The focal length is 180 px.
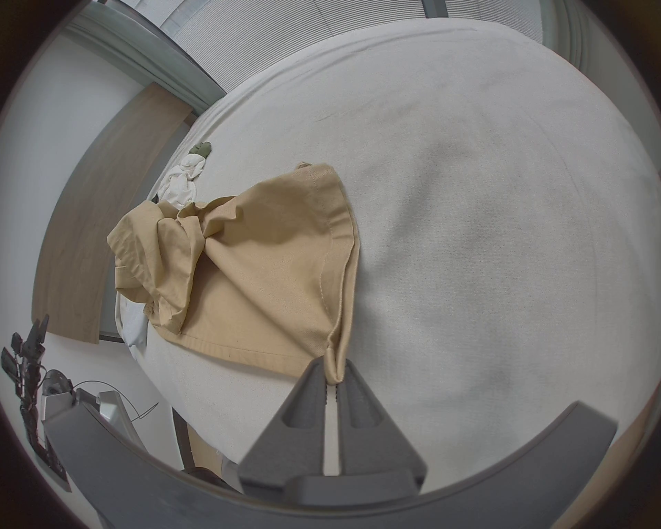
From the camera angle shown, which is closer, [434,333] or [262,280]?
[434,333]

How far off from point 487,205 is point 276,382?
0.692 ft

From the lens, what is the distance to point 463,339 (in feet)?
0.28

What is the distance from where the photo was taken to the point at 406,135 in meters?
0.14

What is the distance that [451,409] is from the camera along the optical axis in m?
0.08

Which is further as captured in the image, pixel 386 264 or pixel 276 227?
pixel 276 227

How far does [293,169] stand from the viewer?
0.20m

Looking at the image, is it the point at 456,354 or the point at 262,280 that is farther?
the point at 262,280

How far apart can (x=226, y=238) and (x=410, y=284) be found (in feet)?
0.59

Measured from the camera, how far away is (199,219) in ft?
0.62

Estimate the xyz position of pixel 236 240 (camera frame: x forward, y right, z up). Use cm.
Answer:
(17.0, -9.5, 2.5)

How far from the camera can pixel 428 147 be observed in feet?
0.42

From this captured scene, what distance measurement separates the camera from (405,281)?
0.11 m

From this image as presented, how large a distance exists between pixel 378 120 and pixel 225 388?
0.34 meters

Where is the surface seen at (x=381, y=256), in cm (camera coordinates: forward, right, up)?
(12.3, 3.6, 0.6)

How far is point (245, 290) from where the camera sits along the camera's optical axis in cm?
14.4

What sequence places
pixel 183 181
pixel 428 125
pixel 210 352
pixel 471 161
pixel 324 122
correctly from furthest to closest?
pixel 183 181, pixel 324 122, pixel 210 352, pixel 428 125, pixel 471 161

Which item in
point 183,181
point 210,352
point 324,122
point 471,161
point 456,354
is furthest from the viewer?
point 183,181

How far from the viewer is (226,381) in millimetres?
151

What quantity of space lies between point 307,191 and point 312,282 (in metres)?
0.07

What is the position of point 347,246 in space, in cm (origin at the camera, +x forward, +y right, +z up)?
(13.1, 1.3, 1.4)

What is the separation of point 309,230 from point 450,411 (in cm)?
16.6
